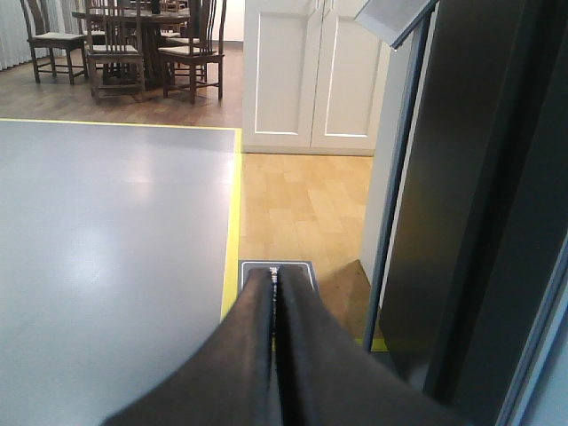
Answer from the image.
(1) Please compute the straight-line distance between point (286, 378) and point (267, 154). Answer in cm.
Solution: 302
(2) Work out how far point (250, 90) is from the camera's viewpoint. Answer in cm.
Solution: 296
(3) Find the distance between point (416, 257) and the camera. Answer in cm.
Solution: 113
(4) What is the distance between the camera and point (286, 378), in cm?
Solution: 8
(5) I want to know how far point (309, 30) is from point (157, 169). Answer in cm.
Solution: 132
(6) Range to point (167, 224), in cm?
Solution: 209
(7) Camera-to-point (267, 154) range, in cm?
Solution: 308
